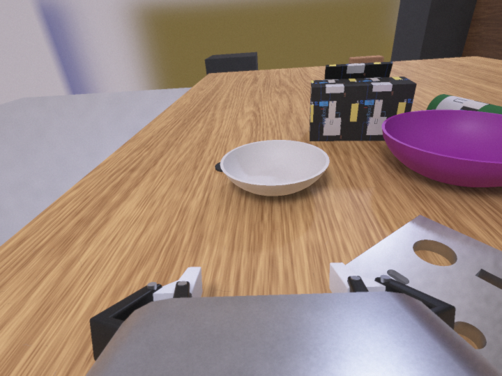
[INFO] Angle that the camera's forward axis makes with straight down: 60 deg
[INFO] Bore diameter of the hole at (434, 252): 2.6 centimetres
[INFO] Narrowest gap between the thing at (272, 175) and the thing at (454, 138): 6.3 centimetres
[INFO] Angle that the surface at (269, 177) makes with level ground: 0 deg
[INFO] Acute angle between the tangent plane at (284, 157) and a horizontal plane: 43 deg
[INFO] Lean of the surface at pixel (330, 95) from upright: 0 deg
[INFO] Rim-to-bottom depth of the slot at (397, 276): 0.4 centimetres
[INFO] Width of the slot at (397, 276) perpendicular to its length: 0.7 centimetres
